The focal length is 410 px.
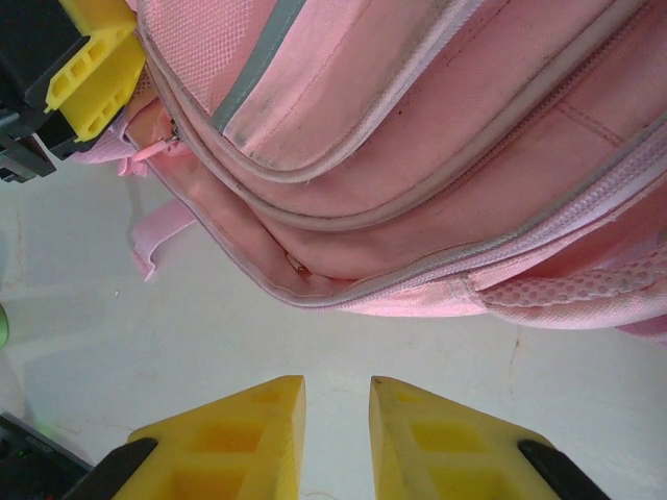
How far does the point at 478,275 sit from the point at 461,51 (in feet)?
0.238

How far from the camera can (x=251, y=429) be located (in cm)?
7.2

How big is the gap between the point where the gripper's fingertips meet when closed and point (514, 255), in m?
0.065

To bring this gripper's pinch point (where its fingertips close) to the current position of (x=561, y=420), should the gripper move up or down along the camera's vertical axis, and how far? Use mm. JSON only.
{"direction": "down", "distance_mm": 42}

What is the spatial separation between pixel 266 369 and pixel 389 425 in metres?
0.202

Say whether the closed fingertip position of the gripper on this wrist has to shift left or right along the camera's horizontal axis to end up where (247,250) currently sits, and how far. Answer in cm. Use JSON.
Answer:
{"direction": "left", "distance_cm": 3.9}

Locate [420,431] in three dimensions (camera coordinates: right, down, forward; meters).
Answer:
(0.016, 0.032, 0.071)

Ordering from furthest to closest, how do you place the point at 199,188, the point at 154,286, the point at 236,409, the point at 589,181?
the point at 154,286
the point at 199,188
the point at 589,181
the point at 236,409

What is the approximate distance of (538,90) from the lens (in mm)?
123

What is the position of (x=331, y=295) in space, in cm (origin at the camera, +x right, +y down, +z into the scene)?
(0.1, 1.8, 15.3)

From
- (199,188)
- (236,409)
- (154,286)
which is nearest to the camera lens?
(236,409)

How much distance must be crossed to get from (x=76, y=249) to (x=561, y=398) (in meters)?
0.377

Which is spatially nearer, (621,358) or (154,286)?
(621,358)

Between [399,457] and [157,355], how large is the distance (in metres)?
0.292

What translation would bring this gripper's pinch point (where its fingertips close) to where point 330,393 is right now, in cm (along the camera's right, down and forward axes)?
(-0.1, 5.0, 14.2)

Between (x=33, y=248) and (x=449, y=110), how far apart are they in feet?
1.379

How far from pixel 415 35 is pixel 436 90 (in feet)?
0.072

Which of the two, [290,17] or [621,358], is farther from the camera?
[621,358]

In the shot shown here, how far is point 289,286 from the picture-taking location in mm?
167

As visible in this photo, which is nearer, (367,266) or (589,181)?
(589,181)

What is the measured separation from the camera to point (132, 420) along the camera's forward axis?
0.330 m

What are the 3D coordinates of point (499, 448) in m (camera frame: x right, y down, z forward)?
(0.026, 0.031, 0.062)

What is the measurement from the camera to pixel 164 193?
0.297m

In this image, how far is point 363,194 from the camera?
0.505 ft

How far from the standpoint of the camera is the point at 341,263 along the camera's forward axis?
0.529 feet

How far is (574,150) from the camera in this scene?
0.120m

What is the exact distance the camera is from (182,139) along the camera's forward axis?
0.200 meters
